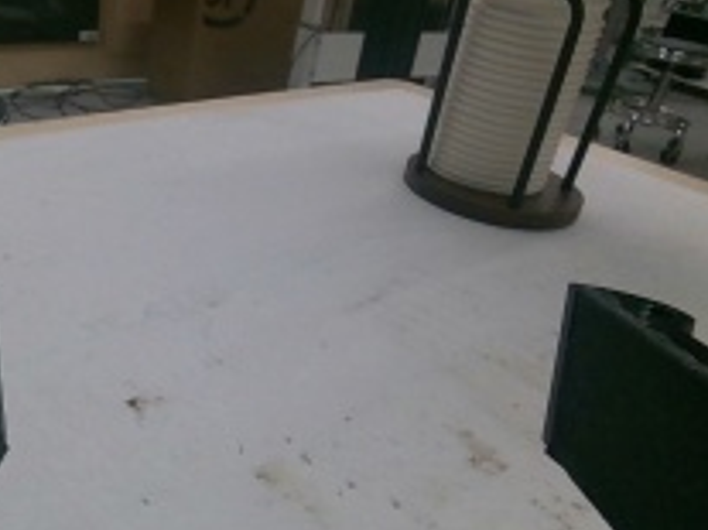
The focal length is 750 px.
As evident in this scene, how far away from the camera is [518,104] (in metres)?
0.440

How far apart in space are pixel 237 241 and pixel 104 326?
105 millimetres

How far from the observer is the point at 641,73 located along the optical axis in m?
3.963

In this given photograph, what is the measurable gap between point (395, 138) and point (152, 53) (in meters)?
2.474

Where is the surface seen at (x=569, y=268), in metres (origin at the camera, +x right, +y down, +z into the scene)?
(0.110, 0.003, 0.419)

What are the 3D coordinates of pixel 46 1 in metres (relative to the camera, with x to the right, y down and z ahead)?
(-1.136, -0.981, 2.652)

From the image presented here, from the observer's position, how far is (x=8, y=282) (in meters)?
0.282

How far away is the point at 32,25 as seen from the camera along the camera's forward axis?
103.91 inches

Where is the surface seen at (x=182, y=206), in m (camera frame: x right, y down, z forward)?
(-0.090, -0.031, 0.384)

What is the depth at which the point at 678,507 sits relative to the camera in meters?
0.087

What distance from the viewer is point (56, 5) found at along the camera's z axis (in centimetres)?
269.5

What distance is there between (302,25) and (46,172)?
2446mm

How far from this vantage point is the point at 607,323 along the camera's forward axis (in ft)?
0.336

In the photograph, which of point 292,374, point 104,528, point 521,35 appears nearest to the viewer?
point 104,528

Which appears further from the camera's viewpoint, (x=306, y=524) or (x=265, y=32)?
(x=265, y=32)

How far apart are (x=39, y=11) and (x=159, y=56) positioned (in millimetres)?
467

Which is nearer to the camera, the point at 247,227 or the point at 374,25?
the point at 247,227

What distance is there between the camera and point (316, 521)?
0.209 meters

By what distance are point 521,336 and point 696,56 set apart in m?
4.037

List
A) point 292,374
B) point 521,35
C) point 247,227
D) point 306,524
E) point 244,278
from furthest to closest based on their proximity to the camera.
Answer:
1. point 521,35
2. point 247,227
3. point 244,278
4. point 292,374
5. point 306,524

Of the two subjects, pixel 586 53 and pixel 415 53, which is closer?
pixel 586 53

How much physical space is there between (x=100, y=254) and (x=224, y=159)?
0.158 m

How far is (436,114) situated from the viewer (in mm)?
471
